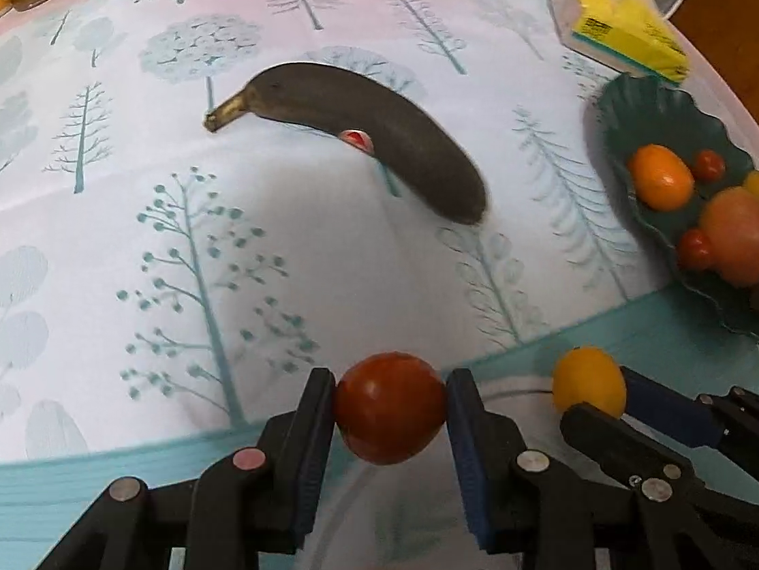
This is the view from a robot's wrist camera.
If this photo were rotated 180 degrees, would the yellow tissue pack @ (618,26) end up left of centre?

Yes.

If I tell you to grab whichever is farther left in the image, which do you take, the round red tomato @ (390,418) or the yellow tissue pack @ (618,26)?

The round red tomato.

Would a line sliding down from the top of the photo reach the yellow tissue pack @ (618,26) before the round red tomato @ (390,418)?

Yes.

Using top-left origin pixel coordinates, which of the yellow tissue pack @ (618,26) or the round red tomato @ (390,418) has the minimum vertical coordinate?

The yellow tissue pack.

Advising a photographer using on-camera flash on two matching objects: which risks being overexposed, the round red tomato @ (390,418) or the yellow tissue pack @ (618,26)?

The round red tomato.

